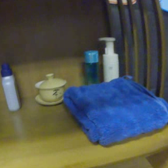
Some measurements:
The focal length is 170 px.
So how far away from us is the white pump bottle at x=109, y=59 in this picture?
About 0.451 meters.
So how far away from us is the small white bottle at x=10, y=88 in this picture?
About 0.382 meters.
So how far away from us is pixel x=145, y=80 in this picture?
About 0.375 meters.
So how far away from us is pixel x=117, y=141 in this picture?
About 0.249 meters.
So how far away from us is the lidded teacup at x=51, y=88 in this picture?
About 0.393 meters.
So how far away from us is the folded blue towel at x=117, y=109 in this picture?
About 0.270 meters.
